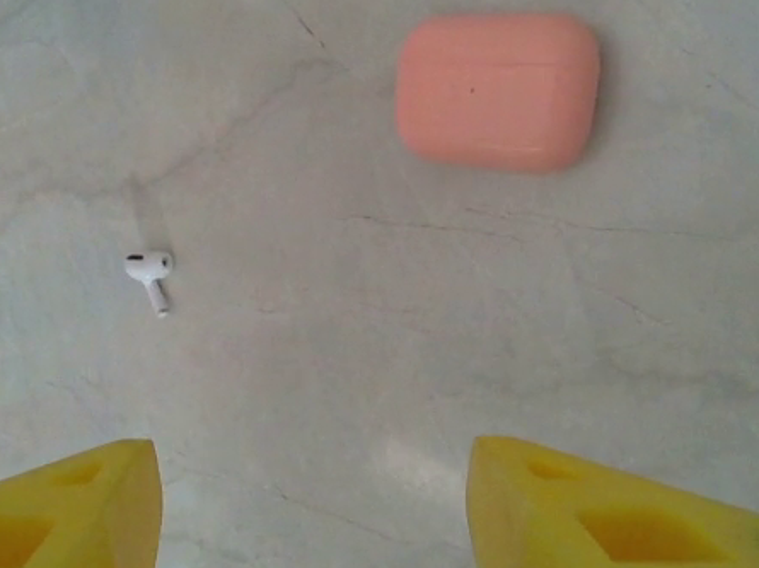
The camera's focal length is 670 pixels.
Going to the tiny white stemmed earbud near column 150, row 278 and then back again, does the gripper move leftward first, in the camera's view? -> Yes
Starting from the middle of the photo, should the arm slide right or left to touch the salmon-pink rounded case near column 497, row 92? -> Right
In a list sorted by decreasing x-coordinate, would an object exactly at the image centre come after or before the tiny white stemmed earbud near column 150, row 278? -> Before
